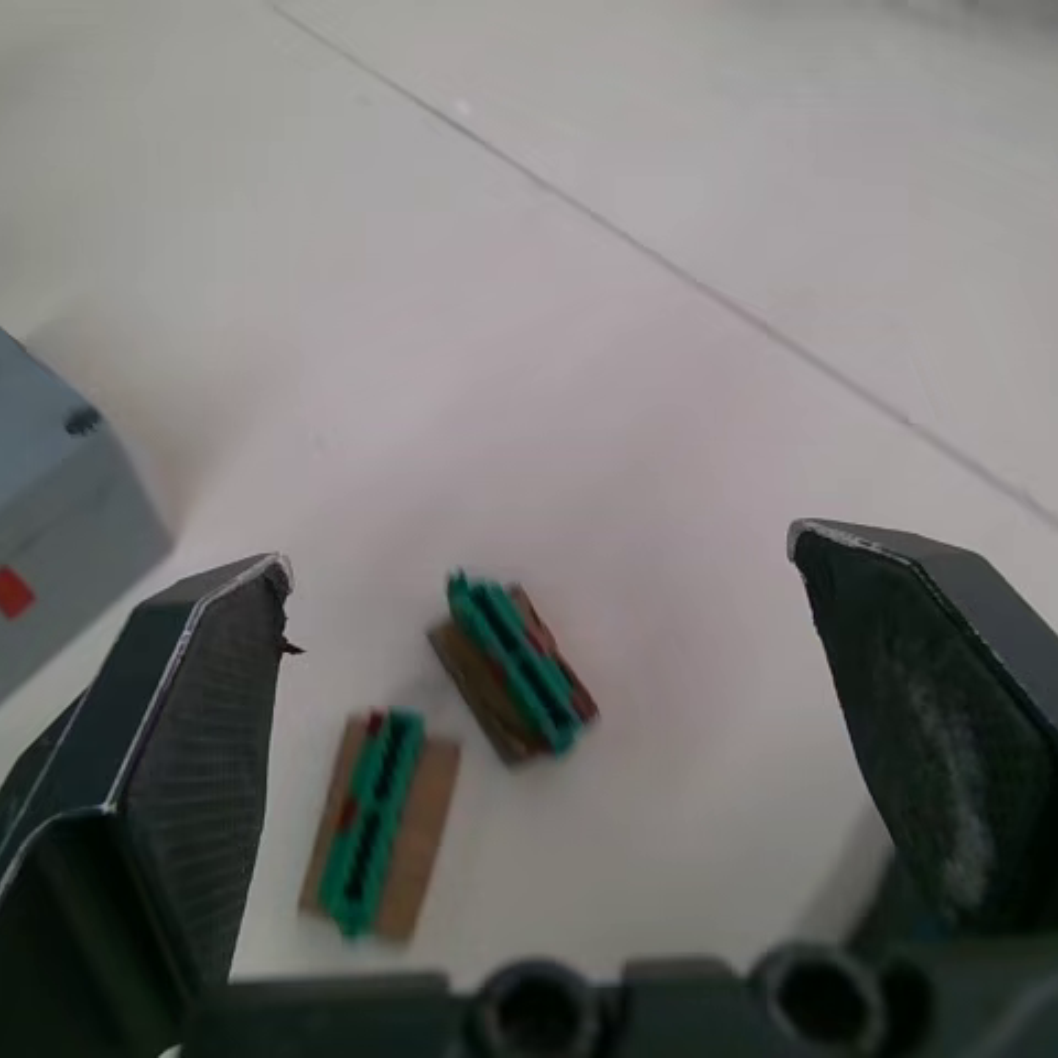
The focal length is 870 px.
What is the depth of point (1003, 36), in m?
0.32
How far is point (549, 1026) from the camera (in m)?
0.06
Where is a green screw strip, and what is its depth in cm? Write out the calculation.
Location: (355, 876)
Opposite edges: (340, 929), (400, 713)
Apparent size = √((400 − 340)² + (929 − 713)²) = 224 px
Real size ≈ 4.5 cm
Depth = focal length × real size ÷ apparent size = 870 × 4.5 ÷ 224 = 17.5 cm
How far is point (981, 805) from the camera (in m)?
0.07
